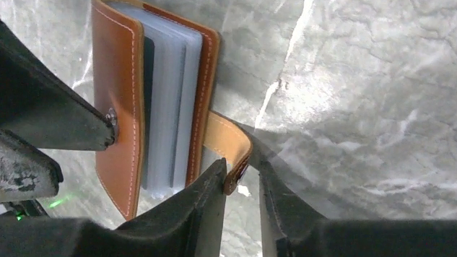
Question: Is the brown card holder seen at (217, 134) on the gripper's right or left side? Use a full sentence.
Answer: The side of the gripper that the brown card holder seen at (217, 134) is on is the left.

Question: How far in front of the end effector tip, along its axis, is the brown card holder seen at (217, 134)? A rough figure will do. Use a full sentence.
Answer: Projected onto the approach axis, the distance from the fingertips to the brown card holder seen at (217, 134) comes to 2 cm.

